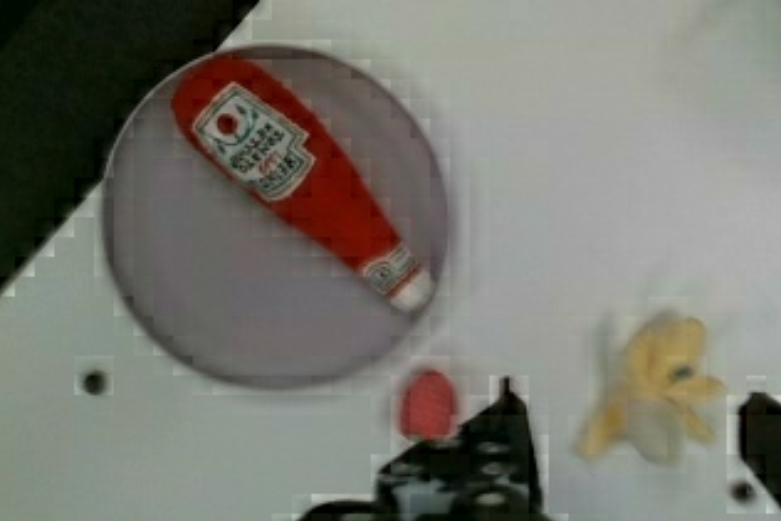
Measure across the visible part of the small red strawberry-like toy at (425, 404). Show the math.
Real span ~ 4.0 cm
Opposite edges: (401, 404), (455, 404)
Apparent span = 455 - 401 = 54 px
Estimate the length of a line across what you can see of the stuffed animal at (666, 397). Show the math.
Real span ~ 10.6 cm
Opposite edges: (640, 450), (703, 324)
Apparent span = sqrt((703 - 640)**2 + (450 - 324)**2) = 141 px
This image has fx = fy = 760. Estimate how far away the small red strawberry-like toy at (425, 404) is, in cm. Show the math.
Depth = focal length * real span / apparent span = 760 * 4.0 / 54 = 56.3 cm
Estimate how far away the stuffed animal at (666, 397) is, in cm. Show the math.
Depth = focal length * real span / apparent span = 760 * 10.6 / 141 = 57.1 cm
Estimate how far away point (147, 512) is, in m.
0.564
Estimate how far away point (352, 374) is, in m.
0.567
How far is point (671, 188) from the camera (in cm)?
57.8
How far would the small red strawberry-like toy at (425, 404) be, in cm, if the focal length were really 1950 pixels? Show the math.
Depth = focal length * real span / apparent span = 1950 * 4.0 / 54 = 144.4 cm
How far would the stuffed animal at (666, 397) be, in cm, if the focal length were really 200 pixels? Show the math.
Depth = focal length * real span / apparent span = 200 * 10.6 / 141 = 15.0 cm
